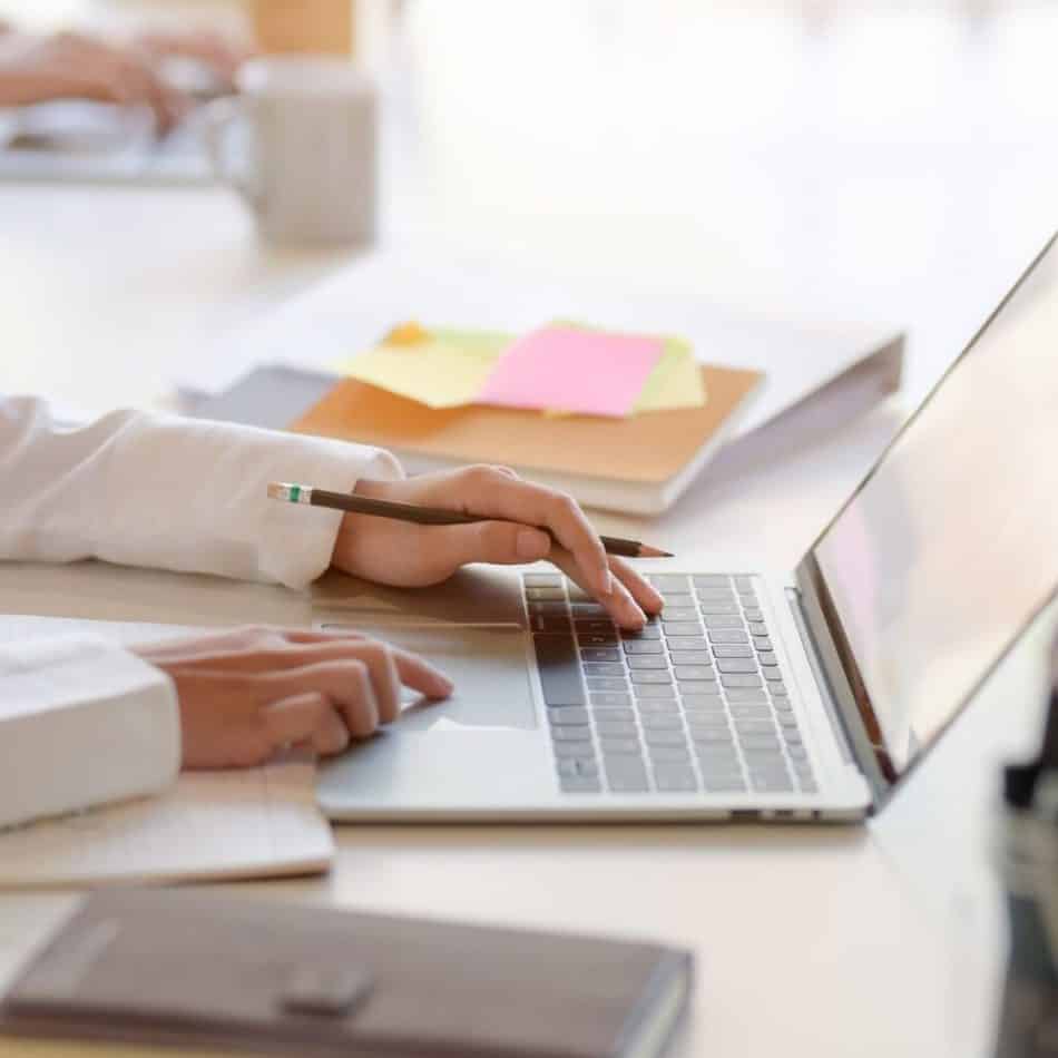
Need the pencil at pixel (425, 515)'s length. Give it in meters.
0.17
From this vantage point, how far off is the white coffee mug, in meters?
1.72
